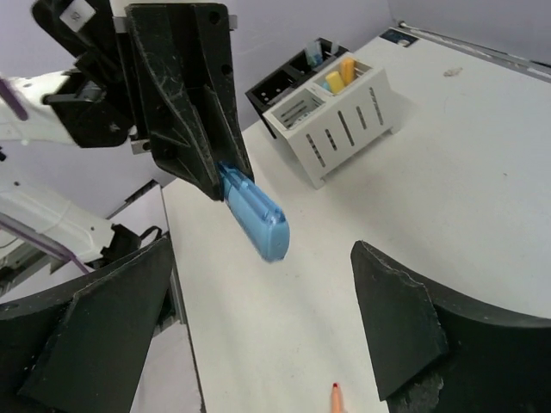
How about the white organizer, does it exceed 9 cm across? Yes.
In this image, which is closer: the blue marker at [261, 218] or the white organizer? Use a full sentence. Of the blue marker at [261, 218] and the white organizer, the one in front from the camera's view is the blue marker.
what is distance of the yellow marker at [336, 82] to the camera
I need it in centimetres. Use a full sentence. The scene depth at the yellow marker at [336, 82] is 55.3 cm.
